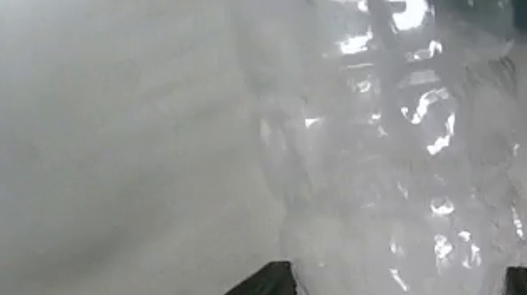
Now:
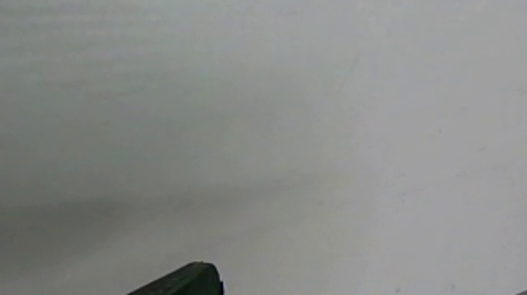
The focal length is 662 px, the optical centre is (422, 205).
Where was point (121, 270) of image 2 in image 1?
out of view
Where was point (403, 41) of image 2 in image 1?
out of view
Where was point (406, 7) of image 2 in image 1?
out of view
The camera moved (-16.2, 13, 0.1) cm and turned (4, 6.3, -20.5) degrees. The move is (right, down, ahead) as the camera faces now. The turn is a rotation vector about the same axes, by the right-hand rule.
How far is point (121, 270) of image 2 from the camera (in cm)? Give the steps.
Match in image 1: out of view, so can't triangulate
Depth by eye ≈ 22.3 cm
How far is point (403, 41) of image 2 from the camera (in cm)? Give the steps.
Match in image 1: out of view, so can't triangulate
Depth by eye ≈ 25.1 cm
